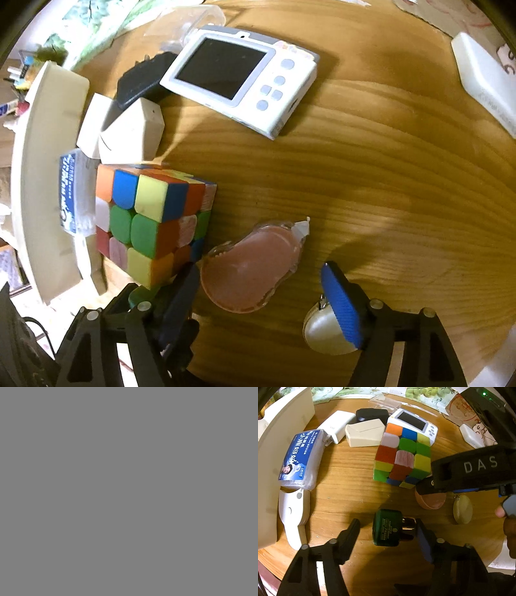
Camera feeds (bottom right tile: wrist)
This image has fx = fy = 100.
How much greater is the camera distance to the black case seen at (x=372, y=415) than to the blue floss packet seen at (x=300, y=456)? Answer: 4.7 cm
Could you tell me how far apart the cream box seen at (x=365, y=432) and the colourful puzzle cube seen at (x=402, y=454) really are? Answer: 7.6 cm
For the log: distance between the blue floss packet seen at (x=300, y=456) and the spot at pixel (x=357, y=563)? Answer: 15.8 cm
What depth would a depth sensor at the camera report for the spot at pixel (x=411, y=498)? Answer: 14.4 cm
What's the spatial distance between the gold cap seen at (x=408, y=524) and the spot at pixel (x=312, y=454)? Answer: 14.4 cm
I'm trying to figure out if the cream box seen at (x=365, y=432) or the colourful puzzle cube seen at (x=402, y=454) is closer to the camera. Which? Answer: The colourful puzzle cube
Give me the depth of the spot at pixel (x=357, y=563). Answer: 11.0 cm
